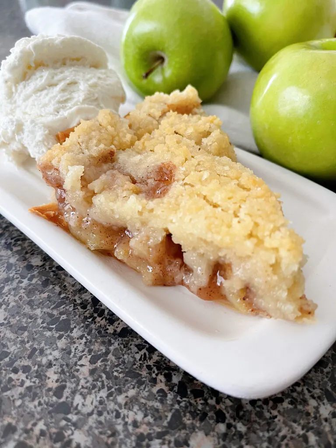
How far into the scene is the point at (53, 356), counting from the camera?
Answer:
22.9 cm
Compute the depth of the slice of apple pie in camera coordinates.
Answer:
22.9 cm
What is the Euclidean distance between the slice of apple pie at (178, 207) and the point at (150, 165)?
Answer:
2.9 cm
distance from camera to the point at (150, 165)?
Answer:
25.0 cm
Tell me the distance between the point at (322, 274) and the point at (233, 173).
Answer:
5.1 cm
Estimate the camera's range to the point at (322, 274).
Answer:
23.6 cm
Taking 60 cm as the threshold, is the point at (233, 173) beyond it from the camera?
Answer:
No
